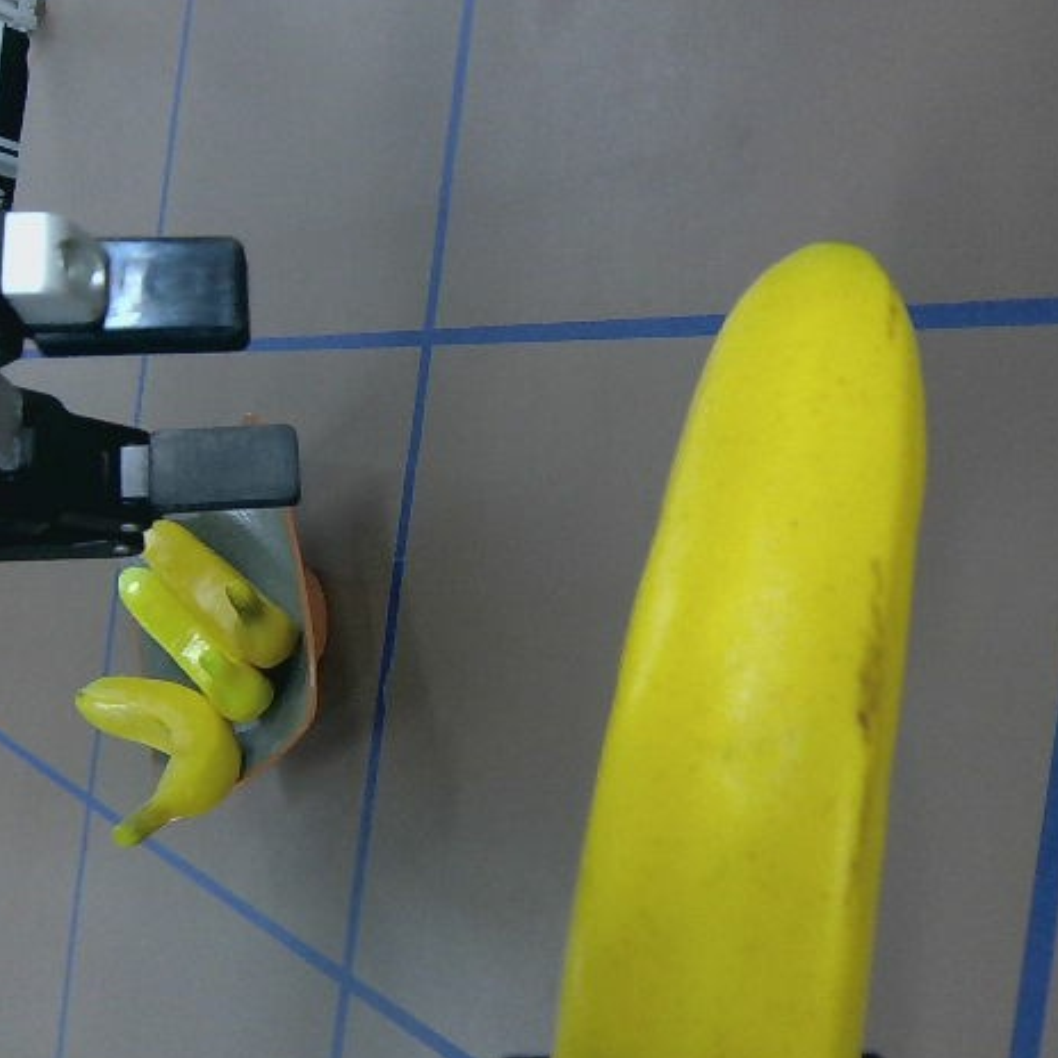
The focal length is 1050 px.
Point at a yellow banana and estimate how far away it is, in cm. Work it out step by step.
Position in the image: (758, 726)
Edge pixels: (624, 656), (902, 690)
Size in pixels = √((902 - 624)² + (690 - 656)²) = 280 px
True size ≈ 3.9 cm
Depth = focal length × true size / size in pixels = 1050 × 3.9 / 280 = 14.6 cm
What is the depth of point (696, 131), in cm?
51.2
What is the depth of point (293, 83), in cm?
78.2
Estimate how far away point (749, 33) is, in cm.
49.4
